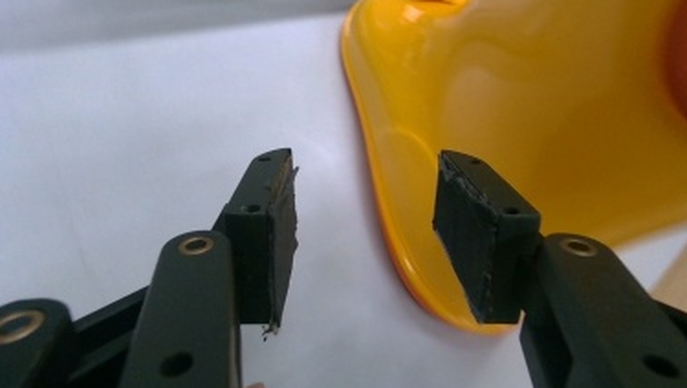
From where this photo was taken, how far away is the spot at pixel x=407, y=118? 18.4 cm
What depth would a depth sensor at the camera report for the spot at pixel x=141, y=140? 15.8 cm
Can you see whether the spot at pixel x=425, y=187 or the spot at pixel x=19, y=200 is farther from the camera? The spot at pixel x=425, y=187
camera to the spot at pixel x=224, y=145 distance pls 17.0 cm
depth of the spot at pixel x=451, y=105 18.1 cm
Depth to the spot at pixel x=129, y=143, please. 15.6 cm
